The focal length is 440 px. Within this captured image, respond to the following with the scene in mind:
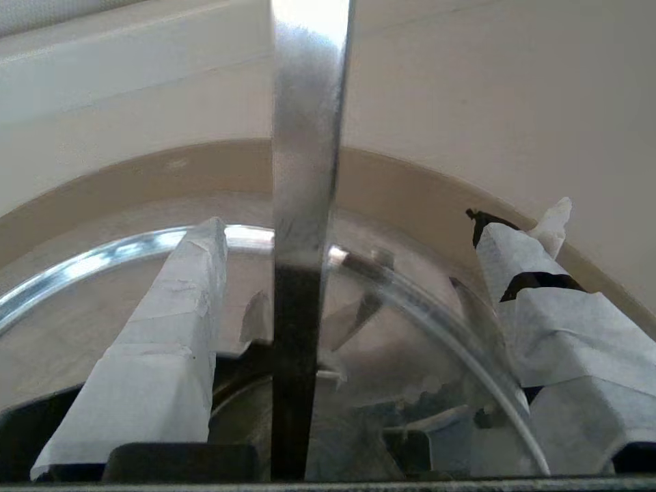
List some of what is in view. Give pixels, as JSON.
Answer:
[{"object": "strip", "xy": [307, 102]}]

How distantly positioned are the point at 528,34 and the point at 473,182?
87 millimetres

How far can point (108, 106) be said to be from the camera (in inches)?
8.15

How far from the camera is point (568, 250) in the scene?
153 millimetres

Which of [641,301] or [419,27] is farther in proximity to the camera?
[419,27]

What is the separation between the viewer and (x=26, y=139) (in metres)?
0.203

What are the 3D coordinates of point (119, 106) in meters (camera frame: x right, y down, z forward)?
(-0.099, -0.067, 0.206)

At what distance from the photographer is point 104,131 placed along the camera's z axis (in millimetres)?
200

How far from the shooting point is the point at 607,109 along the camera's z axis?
180 mm

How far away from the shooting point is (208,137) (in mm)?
192

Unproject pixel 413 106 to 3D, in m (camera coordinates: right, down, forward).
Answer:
(0.037, -0.060, 0.190)

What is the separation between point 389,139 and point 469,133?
0.107 ft

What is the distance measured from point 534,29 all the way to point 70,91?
21.8 cm

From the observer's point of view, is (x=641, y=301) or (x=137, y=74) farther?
(x=137, y=74)

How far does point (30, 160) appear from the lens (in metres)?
0.197

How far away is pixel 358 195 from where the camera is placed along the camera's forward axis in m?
0.166

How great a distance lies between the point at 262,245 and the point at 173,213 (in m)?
0.039
